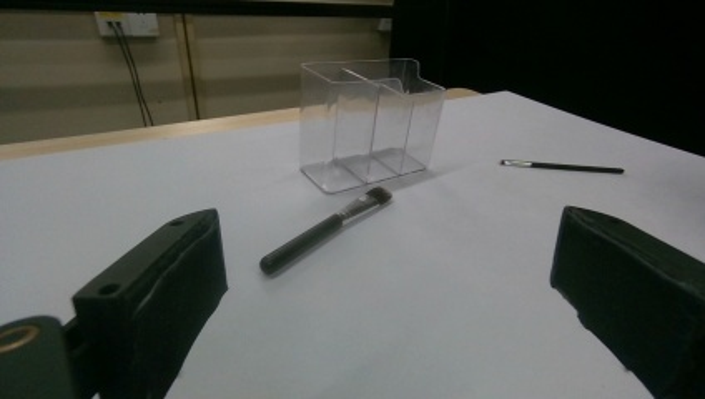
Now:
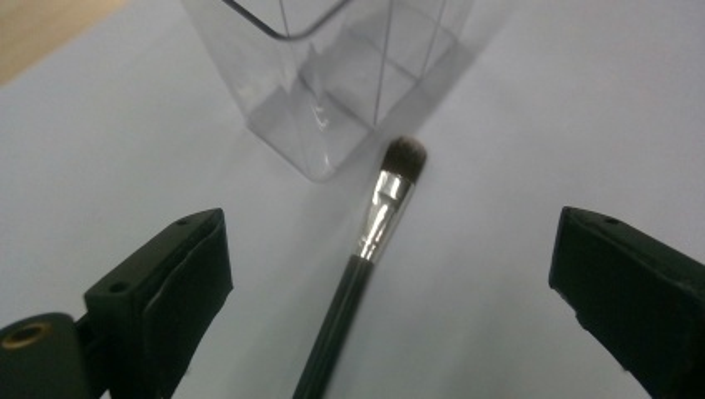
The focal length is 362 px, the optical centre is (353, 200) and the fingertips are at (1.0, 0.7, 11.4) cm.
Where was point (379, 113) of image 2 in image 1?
[370, 177]
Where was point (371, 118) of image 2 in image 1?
[365, 178]
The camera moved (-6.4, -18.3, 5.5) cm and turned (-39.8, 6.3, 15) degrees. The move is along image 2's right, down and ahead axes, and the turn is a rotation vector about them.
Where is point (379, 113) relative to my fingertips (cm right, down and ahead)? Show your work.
Match in image 1: (370, 177)
Lens distortion: small
Without the rotation = (370, 177) rotated by (39.8, -6.3, -15) degrees = (276, -139)
Parallax in y = -139 - 113 = -252 px
Pixels from centre = -139 - 200 = -339 px
Depth = (focal length * move down - pixels from centre * move ahead) / parallax = (362 * (-18.3) - (-339) * 5.5) / (-252) = (-6624.6 - (-1864.5)) / (-252) = -4760.1 / (-252) = 18.9 cm
Right of the camera = (x - centre x) * depth / focal length = (379 - 353) * 18.9 / 362 = 1.4 cm
Down from the camera = (y - centre y) * depth / focal length = (113 - 200) * 18.9 / 362 = -4.5 cm
From the fingertips = (right, down, depth) - fingertips = (1.4, -4.5, 18.9) - (1.0, 0.7, 11.4) = (0.4, -5.2, 7.5) cm
Between the fingers? no
